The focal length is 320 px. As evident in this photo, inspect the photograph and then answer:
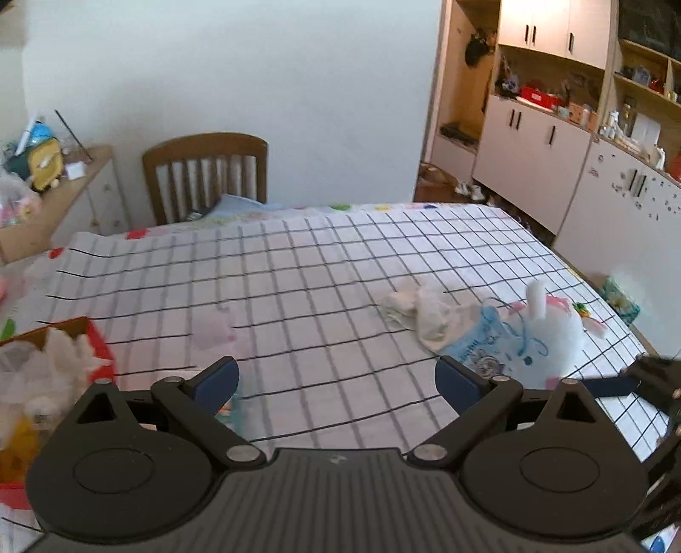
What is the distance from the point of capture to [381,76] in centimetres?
106.5

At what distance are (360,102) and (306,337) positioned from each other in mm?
1092

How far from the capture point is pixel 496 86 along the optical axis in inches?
78.82

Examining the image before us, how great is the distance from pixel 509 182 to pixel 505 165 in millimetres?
138

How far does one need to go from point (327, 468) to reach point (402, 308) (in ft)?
1.109

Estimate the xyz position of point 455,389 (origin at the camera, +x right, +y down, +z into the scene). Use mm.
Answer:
(45, 41, 112)

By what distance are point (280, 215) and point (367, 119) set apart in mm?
853

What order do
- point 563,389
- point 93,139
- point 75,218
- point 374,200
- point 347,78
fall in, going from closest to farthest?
point 563,389 → point 75,218 → point 93,139 → point 347,78 → point 374,200

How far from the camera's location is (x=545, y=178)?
182.7 centimetres

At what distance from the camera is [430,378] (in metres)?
0.320

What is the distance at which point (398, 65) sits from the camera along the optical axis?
1.050 metres

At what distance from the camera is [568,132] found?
5.029ft

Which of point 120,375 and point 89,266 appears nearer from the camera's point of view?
point 120,375

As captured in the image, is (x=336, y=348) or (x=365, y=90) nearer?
(x=336, y=348)

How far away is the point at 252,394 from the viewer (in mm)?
291

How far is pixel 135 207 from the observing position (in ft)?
3.394

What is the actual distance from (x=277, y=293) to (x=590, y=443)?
0.384 meters

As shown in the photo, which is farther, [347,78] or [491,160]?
[491,160]

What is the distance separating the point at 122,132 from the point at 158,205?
31.6cm

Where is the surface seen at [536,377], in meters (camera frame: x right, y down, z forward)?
(0.219, 0.104, 0.292)

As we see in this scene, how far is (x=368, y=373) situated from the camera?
32.2cm

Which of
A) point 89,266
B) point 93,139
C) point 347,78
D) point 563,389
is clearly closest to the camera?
point 563,389

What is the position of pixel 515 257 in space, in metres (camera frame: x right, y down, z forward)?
(0.328, -0.048, 0.523)
